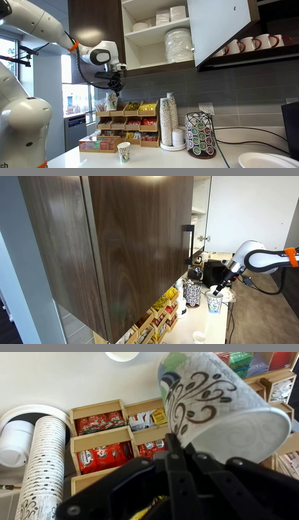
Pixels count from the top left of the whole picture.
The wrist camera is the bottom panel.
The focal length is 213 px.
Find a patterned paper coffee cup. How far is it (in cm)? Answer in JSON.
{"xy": [196, 383], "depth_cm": 15.4}
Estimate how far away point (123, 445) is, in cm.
58.3
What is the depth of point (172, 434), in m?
0.159
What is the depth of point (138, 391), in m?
0.693
